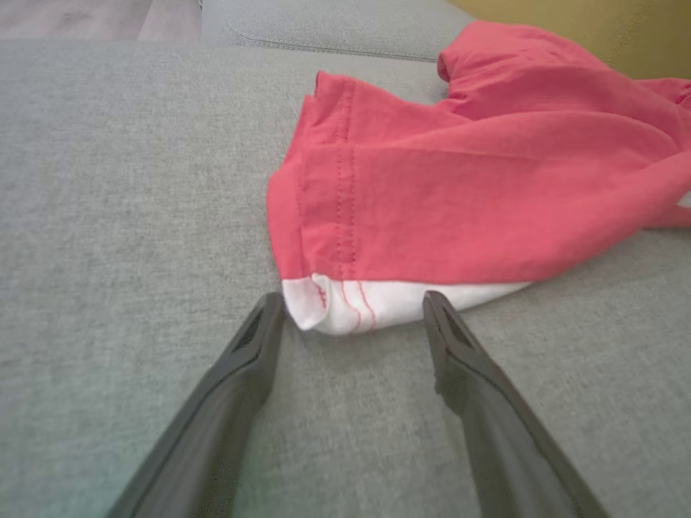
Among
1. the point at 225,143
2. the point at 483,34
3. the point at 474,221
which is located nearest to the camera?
the point at 474,221

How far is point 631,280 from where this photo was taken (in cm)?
14.1

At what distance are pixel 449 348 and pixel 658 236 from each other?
6.23 inches

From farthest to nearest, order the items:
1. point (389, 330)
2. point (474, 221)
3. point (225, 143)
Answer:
point (225, 143) > point (474, 221) > point (389, 330)

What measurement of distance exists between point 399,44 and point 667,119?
41.2cm

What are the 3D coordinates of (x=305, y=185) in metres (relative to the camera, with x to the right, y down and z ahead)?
(-0.013, -0.025, 0.120)

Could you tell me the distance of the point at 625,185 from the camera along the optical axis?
0.153 m

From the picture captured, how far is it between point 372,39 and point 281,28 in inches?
5.02

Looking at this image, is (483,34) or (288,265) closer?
(288,265)

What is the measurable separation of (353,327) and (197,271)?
0.167 feet

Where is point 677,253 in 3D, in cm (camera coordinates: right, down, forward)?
(15.9, -0.3, 16.1)

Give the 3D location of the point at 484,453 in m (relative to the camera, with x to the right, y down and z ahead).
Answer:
(0.027, 0.038, 0.066)

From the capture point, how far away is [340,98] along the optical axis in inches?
6.51

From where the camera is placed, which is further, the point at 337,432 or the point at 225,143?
the point at 225,143

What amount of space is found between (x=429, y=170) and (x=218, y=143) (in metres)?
0.091

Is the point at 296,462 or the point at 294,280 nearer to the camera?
the point at 296,462

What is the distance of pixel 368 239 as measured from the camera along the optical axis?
11.7 cm

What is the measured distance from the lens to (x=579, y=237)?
12.9 centimetres

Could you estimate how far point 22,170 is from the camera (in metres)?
0.127

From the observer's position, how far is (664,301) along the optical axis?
13.7 cm

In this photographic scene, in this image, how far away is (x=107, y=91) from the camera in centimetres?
17.7

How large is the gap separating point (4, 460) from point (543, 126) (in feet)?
0.691

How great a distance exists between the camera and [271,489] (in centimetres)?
7.5
